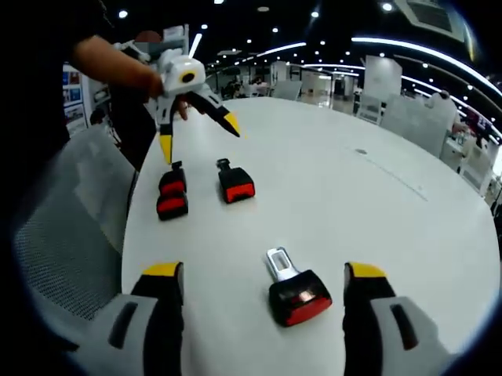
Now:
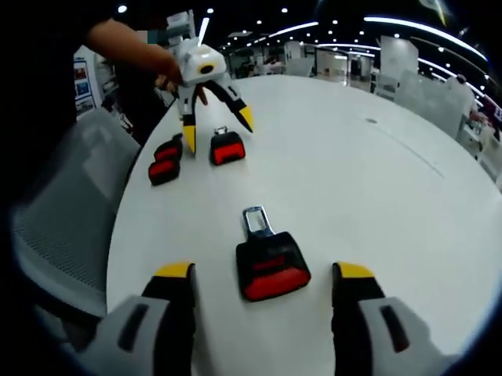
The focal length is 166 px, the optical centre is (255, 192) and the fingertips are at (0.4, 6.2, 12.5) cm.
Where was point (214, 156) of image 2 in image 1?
[226, 194]
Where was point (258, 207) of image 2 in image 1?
[280, 248]
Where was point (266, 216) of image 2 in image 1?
[288, 256]
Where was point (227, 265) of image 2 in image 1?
[259, 301]
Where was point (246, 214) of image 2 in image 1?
[270, 255]
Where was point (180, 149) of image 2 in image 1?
[184, 181]
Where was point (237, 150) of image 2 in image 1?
[248, 190]
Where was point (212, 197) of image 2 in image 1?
[229, 237]
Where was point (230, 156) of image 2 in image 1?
[241, 195]
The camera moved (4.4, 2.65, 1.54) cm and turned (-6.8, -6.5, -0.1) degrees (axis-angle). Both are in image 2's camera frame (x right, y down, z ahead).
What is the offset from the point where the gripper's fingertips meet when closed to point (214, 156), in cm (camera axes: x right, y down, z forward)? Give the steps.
Match in image 1: (226, 194)
Lens distortion: small
Without the rotation = (226, 194) rotated by (6.8, 6.5, 0.1) degrees = (245, 174)
Shift in x = 245 - 214 = 31 px
Pixels from centre = 245 - 255 = -10 px
Depth = (focal length * move right - pixels from centre * move ahead) / shift = (166 * 4.4 - (-10) * 1.54) / 31 = (730.4 - (-15.4)) / 31 = 745.8 / 31 = 24.1 cm
Right of the camera ~ -6.2 cm
Down from the camera ~ -5.4 cm
Offset = (right, down, depth) - fingertips = (-6.2, -5.4, 24.1) - (0.4, 6.2, 12.5) = (-6.6, -11.6, 11.6) cm
Between the fingers? no
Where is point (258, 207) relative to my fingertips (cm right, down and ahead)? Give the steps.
Match in image 1: (280, 248)
Lens distortion: small
Without the rotation = (280, 248) rotated by (6.8, 6.5, 0.1) degrees = (298, 228)
Shift in x = 298 - 258 = 40 px
Pixels from centre = 298 - 255 = 43 px
Depth = (focal length * move right - pixels from centre * move ahead) / shift = (166 * 4.4 - 43 * 1.54) / 40 = (730.4 - 66.22) / 40 = 664.18 / 40 = 16.6 cm
Right of the camera = (x - centre x) * depth / focal length = (258 - 255) * 16.6 / 166 = 0.3 cm
Down from the camera = (y - centre y) * depth / focal length = (207 - 192) * 16.6 / 166 = 1.5 cm
Offset = (right, down, depth) - fingertips = (0.3, 1.5, 16.6) - (0.4, 6.2, 12.5) = (-0.1, -4.7, 4.1) cm
Between the fingers? no
